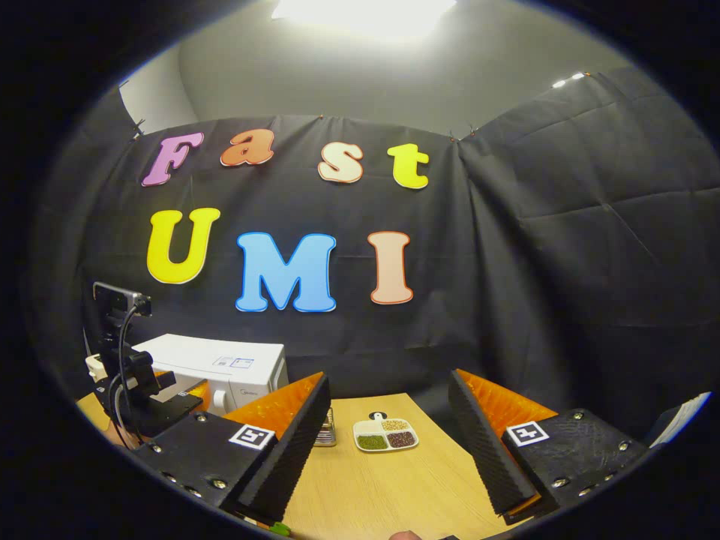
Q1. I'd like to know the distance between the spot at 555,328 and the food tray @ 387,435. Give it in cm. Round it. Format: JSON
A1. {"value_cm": 59}

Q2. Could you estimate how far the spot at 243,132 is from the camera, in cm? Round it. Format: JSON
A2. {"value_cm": 82}

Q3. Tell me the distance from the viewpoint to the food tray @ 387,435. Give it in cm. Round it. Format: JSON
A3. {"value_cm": 47}

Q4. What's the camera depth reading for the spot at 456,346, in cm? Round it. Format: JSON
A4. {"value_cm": 80}

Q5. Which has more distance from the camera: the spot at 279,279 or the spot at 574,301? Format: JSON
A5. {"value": "spot at 279,279"}

